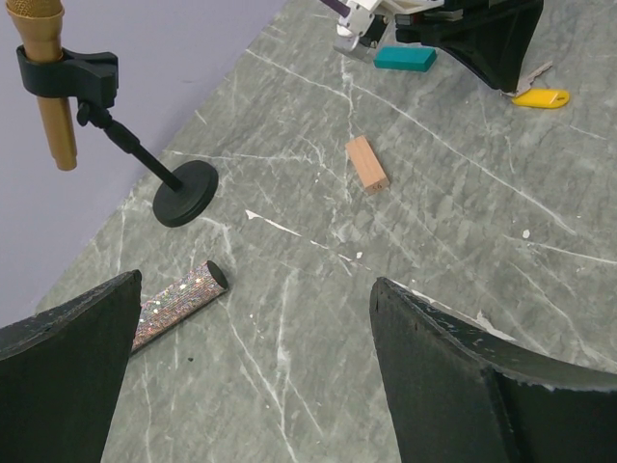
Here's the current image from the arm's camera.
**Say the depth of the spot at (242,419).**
approximately 14.8 in

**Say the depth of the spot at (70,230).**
approximately 25.2 in

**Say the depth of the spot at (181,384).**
approximately 16.8 in

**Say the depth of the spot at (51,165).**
approximately 23.2 in

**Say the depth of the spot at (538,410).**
approximately 2.3 in

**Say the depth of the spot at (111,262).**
approximately 23.6 in

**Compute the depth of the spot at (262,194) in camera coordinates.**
approximately 20.7 in

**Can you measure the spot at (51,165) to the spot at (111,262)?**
approximately 6.8 in

